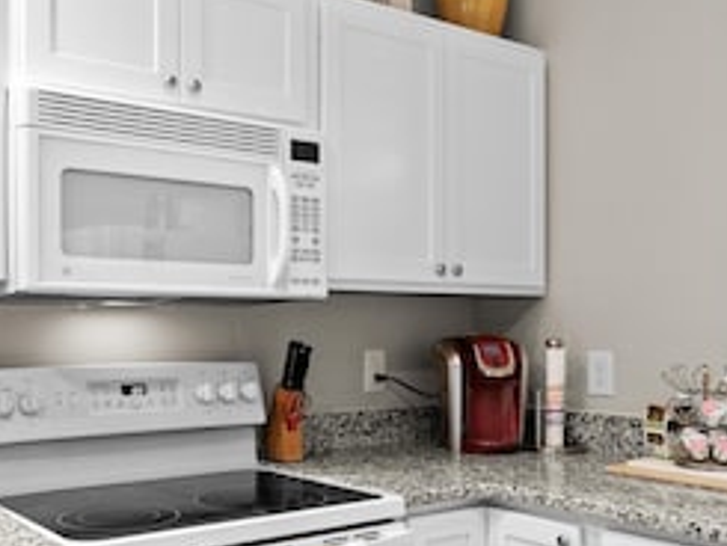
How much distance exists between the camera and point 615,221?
2748mm

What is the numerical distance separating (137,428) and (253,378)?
1.22ft

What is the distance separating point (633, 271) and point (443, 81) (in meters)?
0.74

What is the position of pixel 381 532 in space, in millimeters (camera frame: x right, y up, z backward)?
(32, -537, -1919)

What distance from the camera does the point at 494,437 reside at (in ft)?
8.74

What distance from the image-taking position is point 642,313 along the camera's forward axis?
105 inches

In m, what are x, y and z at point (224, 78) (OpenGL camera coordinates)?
(-0.33, 0.45, -2.18)

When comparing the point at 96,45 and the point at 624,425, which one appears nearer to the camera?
the point at 96,45

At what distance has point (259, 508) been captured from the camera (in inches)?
73.9

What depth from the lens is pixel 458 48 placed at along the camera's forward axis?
8.87 feet

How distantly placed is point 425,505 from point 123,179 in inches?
38.2

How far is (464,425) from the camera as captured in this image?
2.69m

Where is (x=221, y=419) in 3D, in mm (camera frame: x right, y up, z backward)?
(-367, -376, -2352)

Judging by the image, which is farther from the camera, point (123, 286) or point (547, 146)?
point (547, 146)

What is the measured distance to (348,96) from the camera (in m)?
2.43

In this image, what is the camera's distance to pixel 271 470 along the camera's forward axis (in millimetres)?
2365

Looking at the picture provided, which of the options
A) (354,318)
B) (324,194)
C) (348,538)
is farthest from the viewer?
(354,318)

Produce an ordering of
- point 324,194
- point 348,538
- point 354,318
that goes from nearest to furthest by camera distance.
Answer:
point 348,538, point 324,194, point 354,318

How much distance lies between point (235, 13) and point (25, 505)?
1.21 metres

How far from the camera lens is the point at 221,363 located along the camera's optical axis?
2408 millimetres

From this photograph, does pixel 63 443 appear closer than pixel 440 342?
Yes

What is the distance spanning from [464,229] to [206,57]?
36.0 inches

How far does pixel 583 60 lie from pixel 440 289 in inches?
32.2
